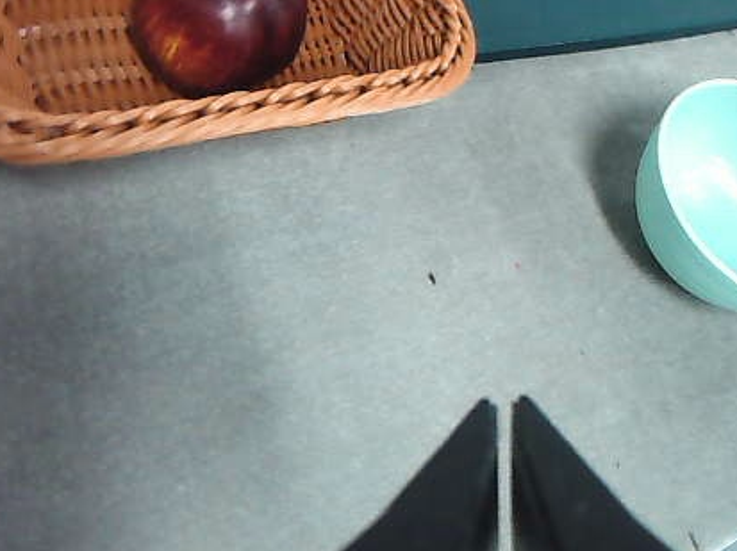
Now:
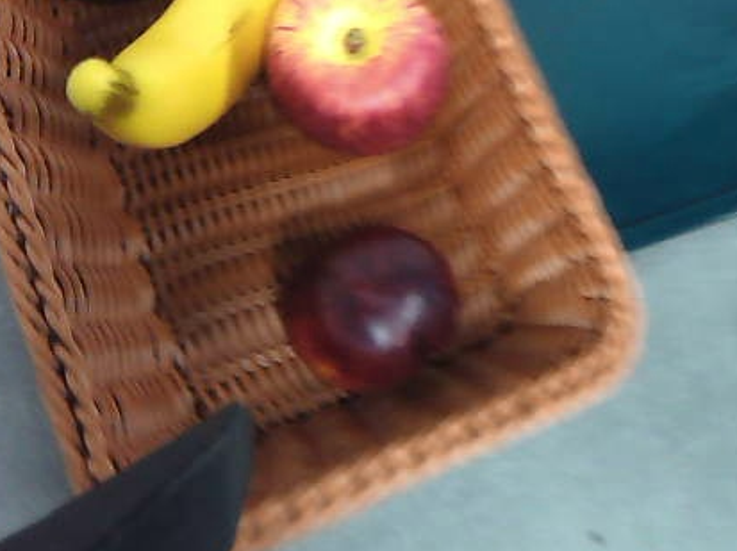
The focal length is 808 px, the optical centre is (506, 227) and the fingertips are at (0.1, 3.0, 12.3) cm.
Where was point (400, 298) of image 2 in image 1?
out of view
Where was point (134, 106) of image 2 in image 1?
out of view
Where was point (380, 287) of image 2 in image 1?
out of view
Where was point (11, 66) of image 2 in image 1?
out of view
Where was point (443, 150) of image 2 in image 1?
out of view
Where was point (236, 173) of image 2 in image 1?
out of view
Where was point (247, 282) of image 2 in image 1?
[100, 7]
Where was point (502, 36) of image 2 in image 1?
out of view
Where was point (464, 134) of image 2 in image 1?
out of view
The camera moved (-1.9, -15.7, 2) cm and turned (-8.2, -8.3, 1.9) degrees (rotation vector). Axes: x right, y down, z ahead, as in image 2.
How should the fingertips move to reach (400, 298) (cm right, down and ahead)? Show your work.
Match in image 1: out of view, so can't triangulate
Depth by eye ≈ 27.5 cm
Right of the camera = (x − centre x) × depth / focal length = (400 − 506) × 27.5 / 808 = -3.6 cm
Down from the camera = (y − centre y) × depth / focal length = (298 − 227) × 27.5 / 808 = 2.4 cm
Offset = (right, down, depth) − fingertips = (-3.6, 2.4, 27.5) − (0.1, 3.0, 12.3) = (-3.7, -0.6, 15.2) cm
If I closed now, would that point be between the fingertips? no
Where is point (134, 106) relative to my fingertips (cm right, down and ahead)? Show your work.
Match in image 1: out of view, so can't triangulate
Depth by eye ≈ 26.4 cm
Right of the camera ≈ -12.0 cm
Down from the camera ≈ -4.0 cm
Offset = (right, down, depth) − fingertips = (-12.0, -4.0, 26.4) − (0.1, 3.0, 12.3) = (-12.1, -7.0, 14.1) cm
If I closed now, would that point be between the fingertips? no
